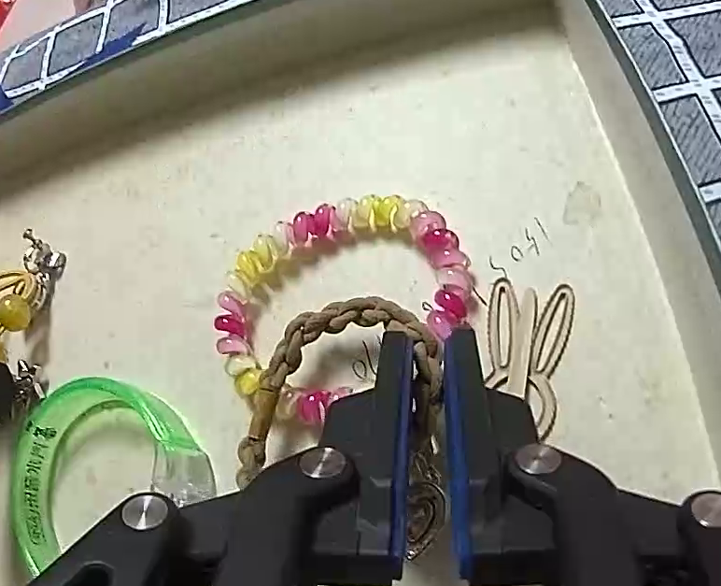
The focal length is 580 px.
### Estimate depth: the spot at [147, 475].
About 15.7cm.

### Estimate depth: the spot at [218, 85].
About 20.1cm.

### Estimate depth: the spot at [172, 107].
About 20.8cm.

